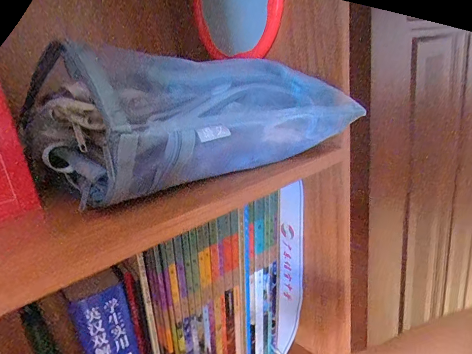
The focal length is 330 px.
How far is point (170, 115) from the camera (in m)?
0.231
